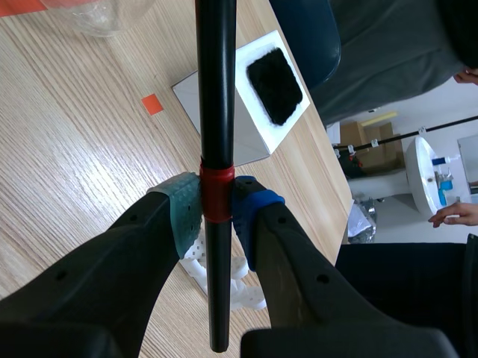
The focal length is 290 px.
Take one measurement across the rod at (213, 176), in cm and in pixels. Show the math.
Actual span ≈ 1.3 cm
Edges: (200, 176), (234, 176)
Span in the image = 234 - 200 = 34 px
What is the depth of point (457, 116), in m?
2.065
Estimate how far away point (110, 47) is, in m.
0.278
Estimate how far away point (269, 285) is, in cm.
8.7
